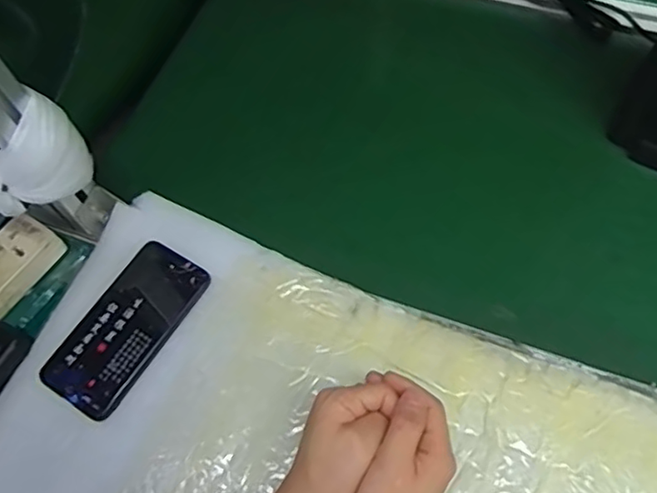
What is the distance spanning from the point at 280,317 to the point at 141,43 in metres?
0.43

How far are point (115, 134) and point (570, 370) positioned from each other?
53.6 centimetres

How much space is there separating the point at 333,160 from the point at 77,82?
1.043ft

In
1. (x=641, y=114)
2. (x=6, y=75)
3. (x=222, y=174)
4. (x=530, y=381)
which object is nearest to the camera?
(x=6, y=75)

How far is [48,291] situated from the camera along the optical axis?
62.3 cm

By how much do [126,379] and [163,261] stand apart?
11.2 cm

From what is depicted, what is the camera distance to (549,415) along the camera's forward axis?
0.49 m

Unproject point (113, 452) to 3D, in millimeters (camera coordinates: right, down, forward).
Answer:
(-180, 172, 515)

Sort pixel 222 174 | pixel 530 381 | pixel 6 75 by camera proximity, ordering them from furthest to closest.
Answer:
pixel 222 174 → pixel 530 381 → pixel 6 75

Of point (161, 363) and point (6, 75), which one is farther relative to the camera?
point (161, 363)

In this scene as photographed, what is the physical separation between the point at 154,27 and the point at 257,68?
152 millimetres

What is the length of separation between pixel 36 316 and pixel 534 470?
49.3cm

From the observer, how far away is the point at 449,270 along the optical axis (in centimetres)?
76.9

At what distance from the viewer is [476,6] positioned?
742 millimetres

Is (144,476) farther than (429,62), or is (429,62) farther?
(429,62)

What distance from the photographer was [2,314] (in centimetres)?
57.7

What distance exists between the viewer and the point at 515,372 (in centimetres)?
51.2

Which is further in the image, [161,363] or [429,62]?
[429,62]

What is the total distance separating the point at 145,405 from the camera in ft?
1.75

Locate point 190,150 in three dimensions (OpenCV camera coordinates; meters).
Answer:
(-0.162, -0.113, 0.722)

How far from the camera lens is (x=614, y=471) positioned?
1.547ft

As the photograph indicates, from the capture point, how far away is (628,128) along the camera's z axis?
595mm

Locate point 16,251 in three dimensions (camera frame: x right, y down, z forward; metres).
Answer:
(-0.295, 0.004, 0.582)
